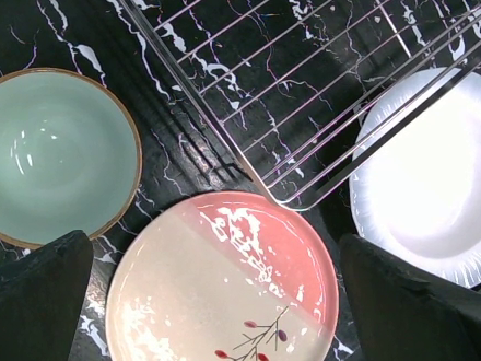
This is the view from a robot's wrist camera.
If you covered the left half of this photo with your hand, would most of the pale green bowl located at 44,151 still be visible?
No
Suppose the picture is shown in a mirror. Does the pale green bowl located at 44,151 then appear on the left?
No
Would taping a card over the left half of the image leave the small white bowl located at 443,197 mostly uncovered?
Yes
